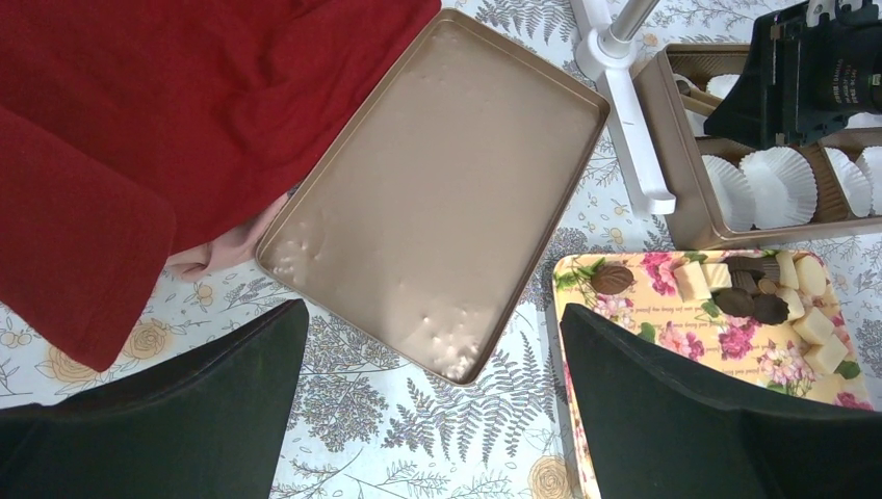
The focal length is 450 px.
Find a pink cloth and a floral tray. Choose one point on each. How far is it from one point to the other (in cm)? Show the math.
Pink cloth: pixel (222, 254), depth ~ 32.4 cm
Floral tray: pixel (751, 350), depth ~ 41.0 cm
Offset across the image ~ 45.6 cm
Depth offset = 41.0 - 32.4 = 8.6 cm
Distance = sqrt(offset across the image**2 + depth offset**2) = sqrt(45.6**2 + 8.6**2) = 46.4 cm
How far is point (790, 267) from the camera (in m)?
0.43
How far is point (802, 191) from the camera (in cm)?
45.5
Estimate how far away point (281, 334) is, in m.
0.12
